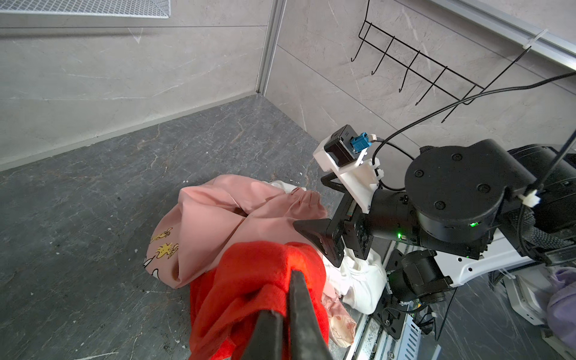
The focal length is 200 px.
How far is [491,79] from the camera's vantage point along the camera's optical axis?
470 millimetres

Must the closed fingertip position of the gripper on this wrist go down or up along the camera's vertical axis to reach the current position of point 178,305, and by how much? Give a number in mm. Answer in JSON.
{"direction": "down", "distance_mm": 173}

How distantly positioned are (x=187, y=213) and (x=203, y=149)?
0.299 metres

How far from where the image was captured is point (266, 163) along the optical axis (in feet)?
2.056

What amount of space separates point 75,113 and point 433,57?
2.869 ft

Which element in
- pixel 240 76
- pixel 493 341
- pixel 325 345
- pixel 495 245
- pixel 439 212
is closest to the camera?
pixel 325 345

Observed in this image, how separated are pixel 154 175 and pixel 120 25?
307 mm

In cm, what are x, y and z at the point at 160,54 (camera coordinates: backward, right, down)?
(-52.0, -33.0, -28.0)

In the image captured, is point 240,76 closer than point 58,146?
No

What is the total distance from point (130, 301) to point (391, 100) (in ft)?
2.503

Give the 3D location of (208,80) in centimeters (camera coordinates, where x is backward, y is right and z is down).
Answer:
(-68.0, -26.8, -28.2)

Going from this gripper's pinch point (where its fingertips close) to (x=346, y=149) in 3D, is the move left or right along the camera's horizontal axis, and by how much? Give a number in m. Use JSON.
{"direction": "right", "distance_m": 0.061}

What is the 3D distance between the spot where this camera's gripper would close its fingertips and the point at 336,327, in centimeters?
39.1

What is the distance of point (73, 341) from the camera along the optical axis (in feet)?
0.969

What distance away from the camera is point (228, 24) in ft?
2.002

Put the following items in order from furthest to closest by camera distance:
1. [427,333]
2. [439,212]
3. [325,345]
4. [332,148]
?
[427,333] > [332,148] > [439,212] > [325,345]

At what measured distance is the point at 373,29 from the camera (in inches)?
22.42

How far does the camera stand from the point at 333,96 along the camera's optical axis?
0.727m

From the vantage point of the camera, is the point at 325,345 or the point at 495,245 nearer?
the point at 325,345

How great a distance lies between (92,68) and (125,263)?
0.393 meters

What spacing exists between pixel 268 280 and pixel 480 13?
25.39 inches

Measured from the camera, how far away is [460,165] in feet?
0.481

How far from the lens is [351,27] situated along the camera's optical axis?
60.2cm

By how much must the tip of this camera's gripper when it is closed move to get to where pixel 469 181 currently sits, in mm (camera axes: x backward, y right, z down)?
(-46, 127, -44)

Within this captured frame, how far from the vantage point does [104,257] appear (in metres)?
0.364

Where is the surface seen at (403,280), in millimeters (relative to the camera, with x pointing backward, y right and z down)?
(-451, 259, 231)

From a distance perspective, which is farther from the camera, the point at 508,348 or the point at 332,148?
the point at 508,348
